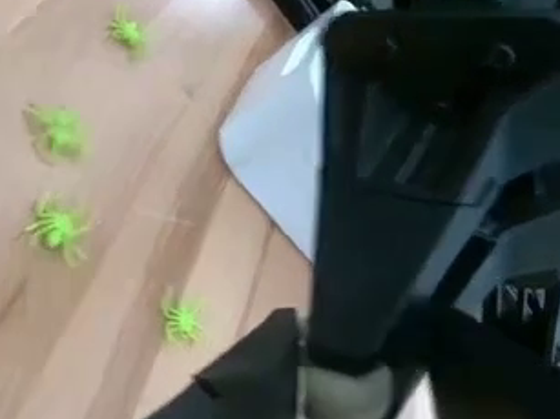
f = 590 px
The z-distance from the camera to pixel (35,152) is 10.2 in.
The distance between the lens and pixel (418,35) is 4.5 in.
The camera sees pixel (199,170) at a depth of 13.4 in.
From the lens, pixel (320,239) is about 3.9 in away.
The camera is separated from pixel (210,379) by 3.0 in.
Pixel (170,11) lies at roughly 14.4 in from the camera.
